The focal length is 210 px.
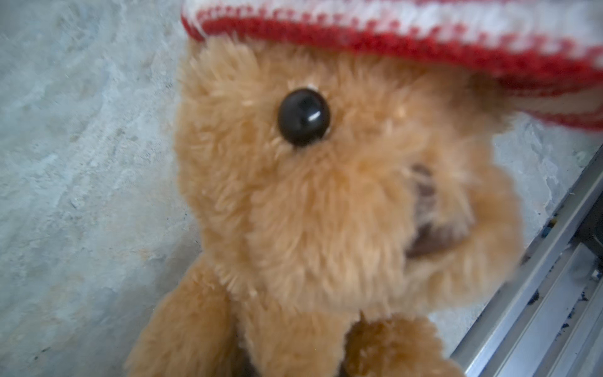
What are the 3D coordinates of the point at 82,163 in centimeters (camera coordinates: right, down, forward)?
(-17.1, -2.9, 17.2)

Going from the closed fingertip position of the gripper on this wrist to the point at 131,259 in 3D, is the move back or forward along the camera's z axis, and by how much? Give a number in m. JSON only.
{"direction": "forward", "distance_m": 0.063}

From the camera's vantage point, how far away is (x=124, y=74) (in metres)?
0.199

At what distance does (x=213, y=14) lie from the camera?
2.53 inches

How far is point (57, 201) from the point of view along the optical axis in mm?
162

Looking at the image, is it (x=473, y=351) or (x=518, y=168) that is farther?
(x=518, y=168)

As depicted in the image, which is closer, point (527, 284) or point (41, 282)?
point (41, 282)

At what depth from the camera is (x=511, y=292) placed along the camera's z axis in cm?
18.7

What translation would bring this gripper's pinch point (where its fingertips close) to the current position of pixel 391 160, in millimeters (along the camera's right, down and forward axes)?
(24, -59, -47)

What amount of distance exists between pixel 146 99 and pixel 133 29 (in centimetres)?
8.3

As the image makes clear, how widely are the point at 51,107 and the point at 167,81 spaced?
0.315 feet

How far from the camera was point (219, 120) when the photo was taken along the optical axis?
0.063m

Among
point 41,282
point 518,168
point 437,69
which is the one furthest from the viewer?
point 518,168

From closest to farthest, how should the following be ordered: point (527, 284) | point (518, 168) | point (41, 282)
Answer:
point (41, 282), point (527, 284), point (518, 168)

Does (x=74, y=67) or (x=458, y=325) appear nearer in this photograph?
(x=458, y=325)

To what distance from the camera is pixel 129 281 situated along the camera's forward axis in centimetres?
15.3

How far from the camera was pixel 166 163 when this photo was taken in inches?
7.10

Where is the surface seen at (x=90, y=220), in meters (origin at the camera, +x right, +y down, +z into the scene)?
(-0.154, 0.014, 0.161)

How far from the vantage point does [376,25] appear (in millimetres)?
47

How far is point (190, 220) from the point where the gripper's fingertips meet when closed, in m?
0.116

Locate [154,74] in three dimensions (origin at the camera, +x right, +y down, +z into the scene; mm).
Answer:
(-132, -114, 203)

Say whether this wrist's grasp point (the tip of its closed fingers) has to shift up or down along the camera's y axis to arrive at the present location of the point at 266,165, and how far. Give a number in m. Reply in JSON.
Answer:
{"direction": "up", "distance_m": 0.060}

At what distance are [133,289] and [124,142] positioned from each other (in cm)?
11.5

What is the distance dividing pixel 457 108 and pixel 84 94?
273 millimetres

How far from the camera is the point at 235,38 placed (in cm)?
6.3

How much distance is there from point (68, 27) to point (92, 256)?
0.217 metres
